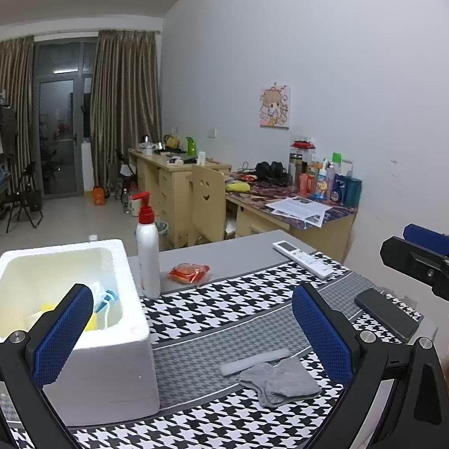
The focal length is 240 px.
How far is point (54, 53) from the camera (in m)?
2.72
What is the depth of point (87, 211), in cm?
298.1
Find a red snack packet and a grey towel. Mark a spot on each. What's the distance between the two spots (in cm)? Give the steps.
Red snack packet: at (184, 273), depth ≈ 48.5 cm
Grey towel: at (284, 383), depth ≈ 24.1 cm
Gap across the image ≈ 16.8 cm
Depth gap = 48.5 - 24.1 = 24.4 cm
Distance = sqrt(gap across the image^2 + depth gap^2) = sqrt(16.8^2 + 24.4^2) = 29.6 cm
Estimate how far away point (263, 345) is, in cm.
32.7
